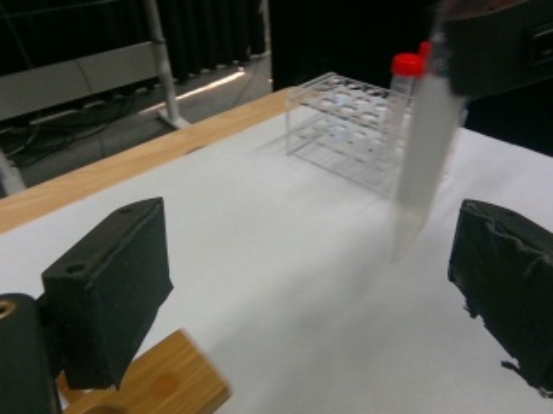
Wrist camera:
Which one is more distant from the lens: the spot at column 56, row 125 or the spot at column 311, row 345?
the spot at column 56, row 125
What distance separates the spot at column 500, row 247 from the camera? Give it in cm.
roughly 7.8 cm
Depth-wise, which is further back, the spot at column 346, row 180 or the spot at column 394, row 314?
the spot at column 346, row 180
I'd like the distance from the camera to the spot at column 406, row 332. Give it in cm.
roughly 25.0 cm
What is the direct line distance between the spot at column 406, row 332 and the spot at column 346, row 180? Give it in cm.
roughly 17.6 cm
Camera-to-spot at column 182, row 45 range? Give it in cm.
roughly 217.7 cm
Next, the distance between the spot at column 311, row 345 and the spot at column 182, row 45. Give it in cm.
roughly 226.5 cm
